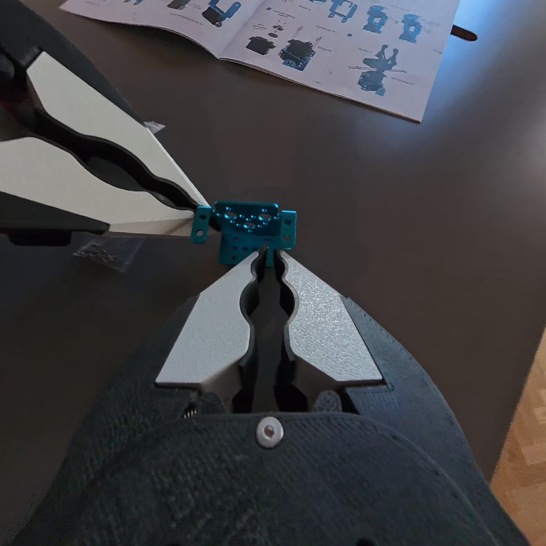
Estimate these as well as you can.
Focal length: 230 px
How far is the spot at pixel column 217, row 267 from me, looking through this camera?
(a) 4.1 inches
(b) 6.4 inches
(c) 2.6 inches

(b) 6.4 inches

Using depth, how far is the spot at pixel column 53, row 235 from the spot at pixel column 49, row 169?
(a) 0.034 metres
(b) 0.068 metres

(a) 0.034 metres

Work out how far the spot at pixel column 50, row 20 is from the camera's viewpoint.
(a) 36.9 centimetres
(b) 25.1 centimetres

(b) 25.1 centimetres

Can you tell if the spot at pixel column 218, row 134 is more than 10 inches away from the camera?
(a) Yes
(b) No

(b) No

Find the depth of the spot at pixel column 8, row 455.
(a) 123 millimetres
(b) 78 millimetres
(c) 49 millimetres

(a) 123 millimetres

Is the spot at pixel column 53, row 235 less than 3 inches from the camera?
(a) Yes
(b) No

(b) No

